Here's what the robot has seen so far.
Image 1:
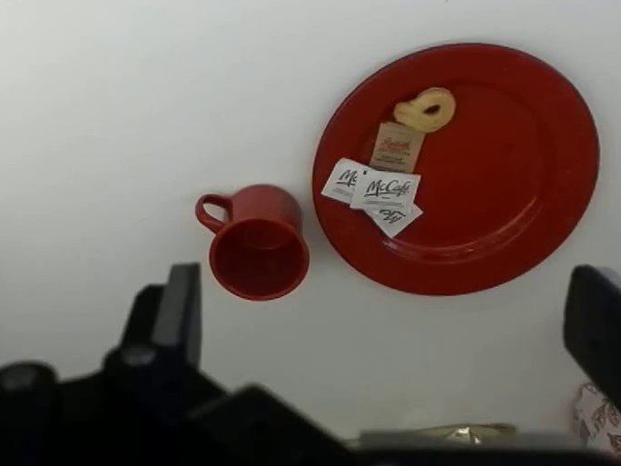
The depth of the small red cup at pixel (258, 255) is 68.1 centimetres.
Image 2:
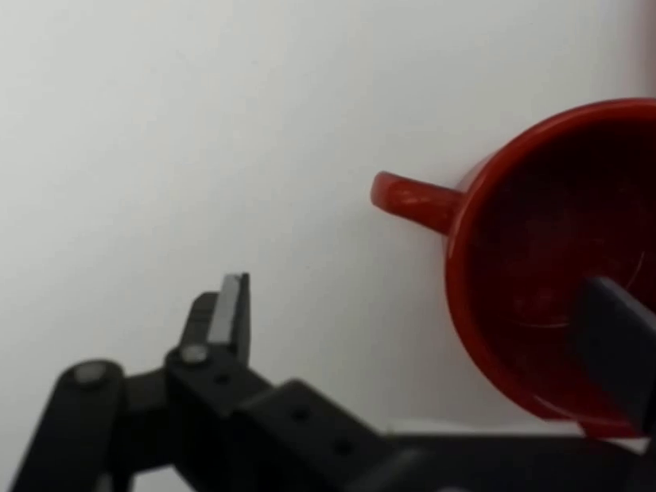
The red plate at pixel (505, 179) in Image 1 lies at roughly 65.0 centimetres from the camera.
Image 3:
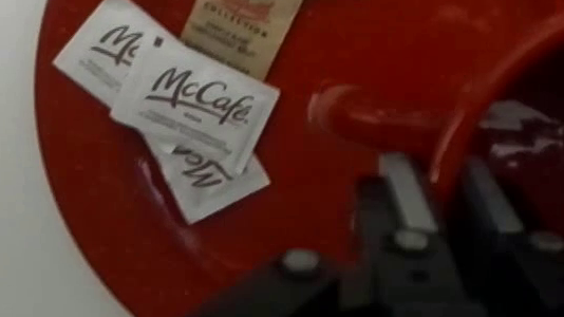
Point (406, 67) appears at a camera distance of 32.4 centimetres.
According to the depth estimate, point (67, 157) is 34.3 centimetres from the camera.
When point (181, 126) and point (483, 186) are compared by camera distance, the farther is point (181, 126).
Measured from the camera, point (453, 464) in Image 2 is 9.0 centimetres away.
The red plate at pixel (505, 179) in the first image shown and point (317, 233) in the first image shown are 18.7 centimetres apart.
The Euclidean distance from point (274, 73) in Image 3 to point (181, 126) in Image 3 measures 4.6 centimetres.
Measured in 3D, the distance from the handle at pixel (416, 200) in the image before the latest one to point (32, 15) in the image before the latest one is 19.6 centimetres.
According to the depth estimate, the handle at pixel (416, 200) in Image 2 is 18.2 centimetres from the camera.
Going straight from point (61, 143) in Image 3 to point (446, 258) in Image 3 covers 25.0 centimetres.
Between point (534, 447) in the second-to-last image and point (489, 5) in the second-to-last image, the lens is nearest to point (534, 447) in the second-to-last image.
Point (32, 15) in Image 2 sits 25.3 centimetres from the camera.
